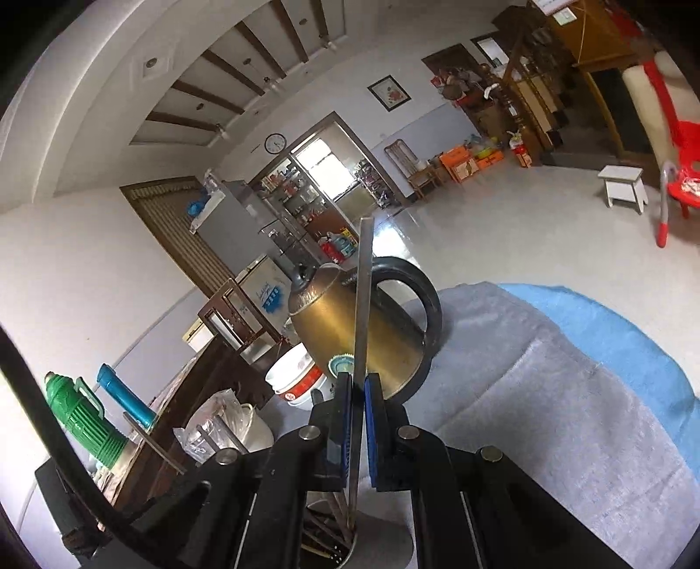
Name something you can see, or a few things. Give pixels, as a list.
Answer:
- utensil holder (385, 540)

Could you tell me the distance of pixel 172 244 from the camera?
86.63 inches

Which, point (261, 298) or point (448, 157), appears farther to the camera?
point (448, 157)

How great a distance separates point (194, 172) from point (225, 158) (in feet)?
2.450

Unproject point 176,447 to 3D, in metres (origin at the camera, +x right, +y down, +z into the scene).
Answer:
(-0.460, 0.359, 0.513)

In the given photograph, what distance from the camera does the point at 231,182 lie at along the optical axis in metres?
2.567

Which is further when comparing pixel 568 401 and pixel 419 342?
pixel 419 342

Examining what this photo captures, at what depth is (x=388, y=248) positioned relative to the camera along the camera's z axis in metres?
3.169

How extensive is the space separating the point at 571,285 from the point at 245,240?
9.332 ft

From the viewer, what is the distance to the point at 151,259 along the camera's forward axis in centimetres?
187.2

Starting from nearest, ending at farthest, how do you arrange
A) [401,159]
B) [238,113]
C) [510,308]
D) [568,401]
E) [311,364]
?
[568,401], [510,308], [311,364], [238,113], [401,159]

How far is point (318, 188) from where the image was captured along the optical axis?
13.525 feet

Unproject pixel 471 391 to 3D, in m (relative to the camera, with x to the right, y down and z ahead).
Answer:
(0.147, 0.105, 0.306)

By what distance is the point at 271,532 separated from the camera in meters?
0.042

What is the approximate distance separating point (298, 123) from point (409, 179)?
2.035 meters

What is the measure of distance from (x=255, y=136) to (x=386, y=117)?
85.28 inches

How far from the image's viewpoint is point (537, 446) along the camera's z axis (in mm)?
193

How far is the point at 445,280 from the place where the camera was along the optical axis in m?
1.820
